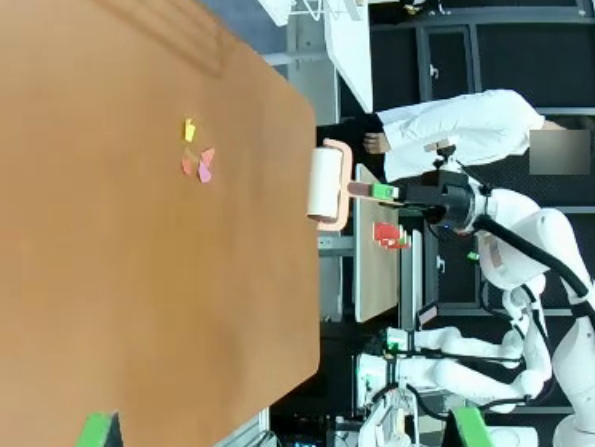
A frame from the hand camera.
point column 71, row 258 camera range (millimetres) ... 469
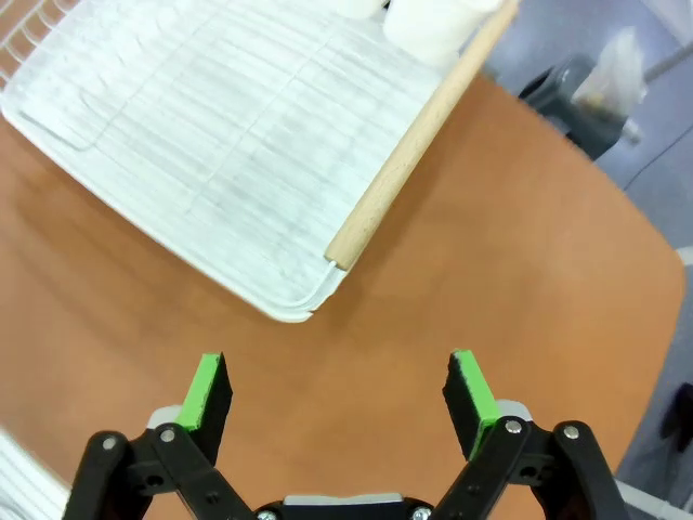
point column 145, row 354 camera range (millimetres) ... 298
